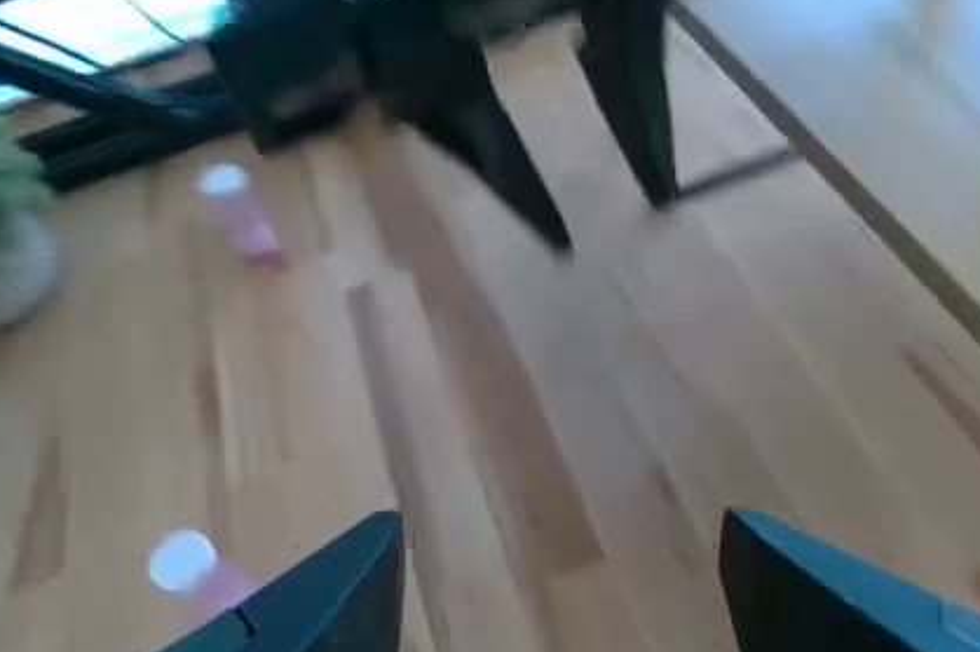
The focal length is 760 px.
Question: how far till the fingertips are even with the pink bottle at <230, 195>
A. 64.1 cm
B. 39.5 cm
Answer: B.

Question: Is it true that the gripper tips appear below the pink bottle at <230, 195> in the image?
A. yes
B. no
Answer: A.

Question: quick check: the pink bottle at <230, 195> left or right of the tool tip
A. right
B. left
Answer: B.

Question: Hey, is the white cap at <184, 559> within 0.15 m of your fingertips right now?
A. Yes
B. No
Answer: B.

